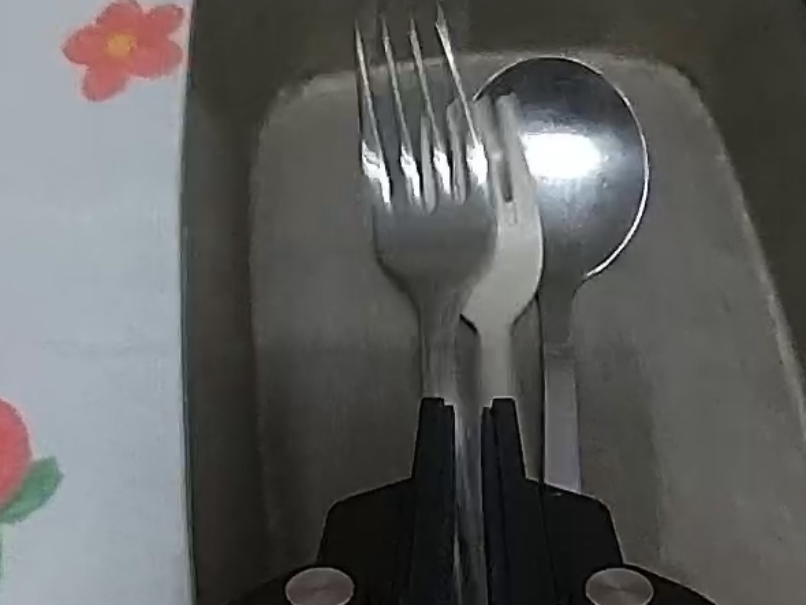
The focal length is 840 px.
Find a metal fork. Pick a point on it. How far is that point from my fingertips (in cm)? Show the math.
Where the fingertips would meet: at (470, 435), depth ≈ 13.1 cm
Metal fork: at (422, 159), depth ≈ 17.0 cm
Ahead = object depth − fingertip depth = 17.0 − 13.1 = 3.9 cm
Right of the fingertips ≈ -1.0 cm
Down from the fingertips ≈ -4.6 cm
Distance = √(ahead² + right² + down²) = √(3.9² + (-1.0)² + (-4.6)²) = 6.1 cm
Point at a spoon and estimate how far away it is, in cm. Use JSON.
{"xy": [582, 134], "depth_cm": 17.7}
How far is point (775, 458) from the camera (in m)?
0.167
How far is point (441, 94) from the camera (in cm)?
17.6
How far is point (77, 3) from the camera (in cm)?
22.0
